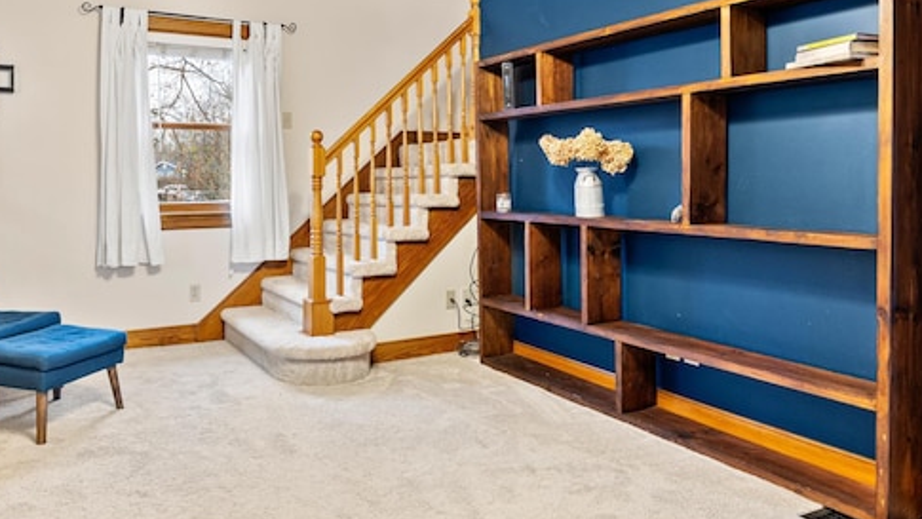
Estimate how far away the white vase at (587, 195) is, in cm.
350.6
